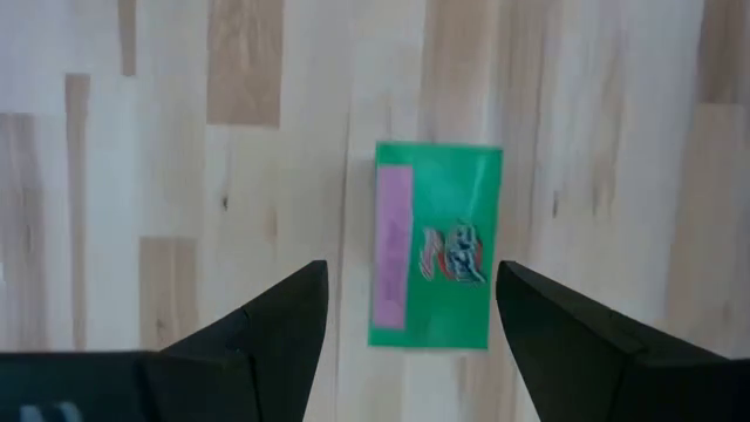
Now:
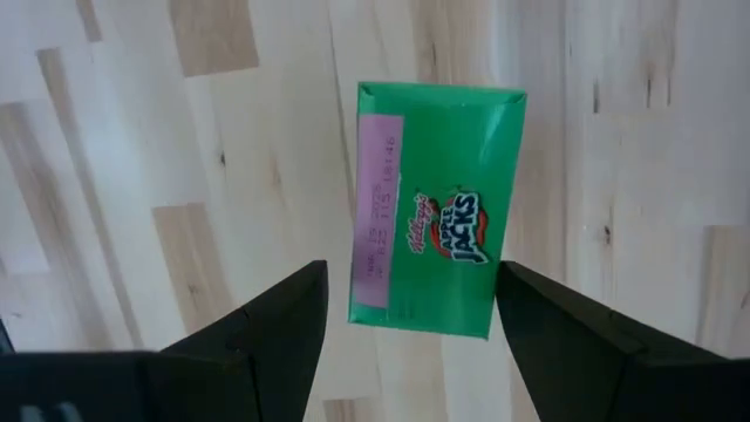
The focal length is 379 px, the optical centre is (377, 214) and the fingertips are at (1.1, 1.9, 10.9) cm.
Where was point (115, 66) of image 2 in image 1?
[141, 101]
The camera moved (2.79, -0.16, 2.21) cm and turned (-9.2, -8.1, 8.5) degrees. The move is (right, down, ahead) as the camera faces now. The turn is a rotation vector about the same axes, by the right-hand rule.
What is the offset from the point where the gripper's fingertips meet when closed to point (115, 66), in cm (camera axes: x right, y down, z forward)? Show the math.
Same point in image 1: (141, 101)
Lens distortion: small
With the camera's turn undone = (141, 101) rotated by (9.2, 8.1, -8.5) degrees = (182, 75)
Parallax in x = 182 - 115 = 67 px
Pixels from centre = 182 - 377 = -195 px
Depth = (focal length * move right - pixels from centre * move ahead) / parallax = (379 * 2.79 - (-195) * 2.21) / 67 = (1057.41 - (-430.95)) / 67 = 1488.36 / 67 = 22.2 cm
Right of the camera: about -15.6 cm
Down from the camera: about -8.8 cm
Offset = (right, down, depth) - fingertips = (-15.6, -8.8, 22.2) - (1.1, 1.9, 10.9) = (-16.7, -10.7, 11.3) cm
Would closing now pinch that exact spot? no
